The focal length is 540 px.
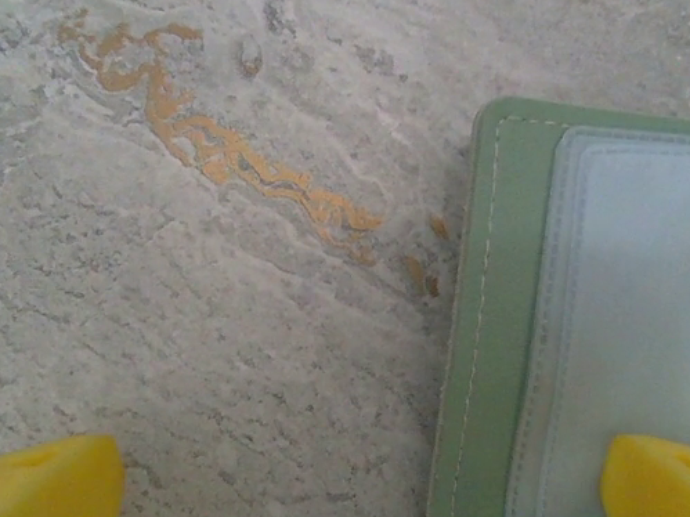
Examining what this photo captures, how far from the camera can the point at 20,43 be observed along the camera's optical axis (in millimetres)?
105

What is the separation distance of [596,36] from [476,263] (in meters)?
0.049

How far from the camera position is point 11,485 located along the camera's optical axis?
0.072 meters

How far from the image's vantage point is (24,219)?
4.08 inches

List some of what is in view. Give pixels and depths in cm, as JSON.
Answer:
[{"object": "sage-green flat card holder", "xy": [487, 344], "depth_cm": 9.0}, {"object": "grey-veined marble tabletop", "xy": [155, 331], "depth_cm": 10.2}]

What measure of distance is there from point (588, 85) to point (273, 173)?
0.060 meters

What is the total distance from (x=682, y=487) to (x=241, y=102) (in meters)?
0.093

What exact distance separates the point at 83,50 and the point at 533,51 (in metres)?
0.085

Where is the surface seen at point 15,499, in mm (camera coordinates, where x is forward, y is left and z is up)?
(68, 41, -30)

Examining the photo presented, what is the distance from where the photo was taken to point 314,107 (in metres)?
0.101

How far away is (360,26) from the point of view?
10.1 cm

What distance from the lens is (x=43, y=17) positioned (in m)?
0.105

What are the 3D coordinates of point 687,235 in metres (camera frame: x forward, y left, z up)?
(0.084, -0.054, 0.004)

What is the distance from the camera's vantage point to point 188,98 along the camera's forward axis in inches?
4.04

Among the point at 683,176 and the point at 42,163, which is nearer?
the point at 683,176

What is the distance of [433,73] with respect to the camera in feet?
0.329
